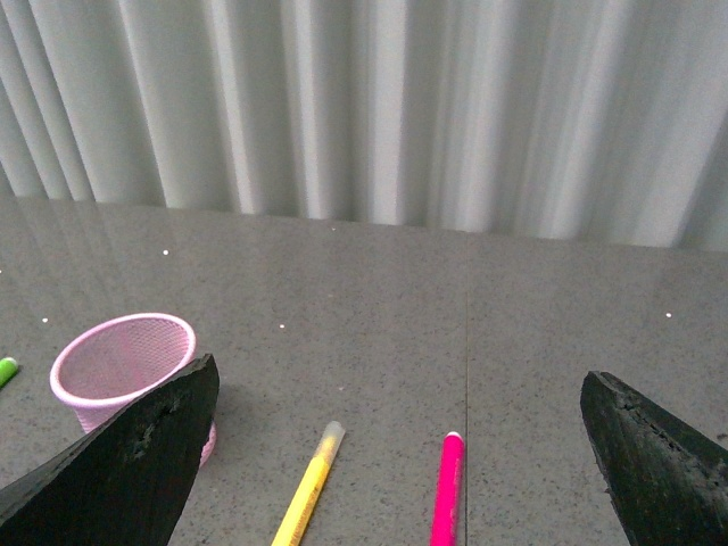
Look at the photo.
- the depth at the point at (441, 370)?
- about 0.426 metres
- how far is it the point at (154, 104) to the point at (89, 79)
- about 0.112 metres
- What distance is the point at (89, 79) from the camera at?
- about 0.671 metres
- Estimate how far from the lens the point at (327, 233) is.
- about 0.680 metres
- What distance is there between the point at (120, 63) and the point at (441, 370)?
- about 0.643 metres
- Judging from the image, how far is the point at (660, 381) from the point at (403, 447)?
- about 0.255 metres
- Report the depth value at the point at (154, 104).
- about 0.661 metres
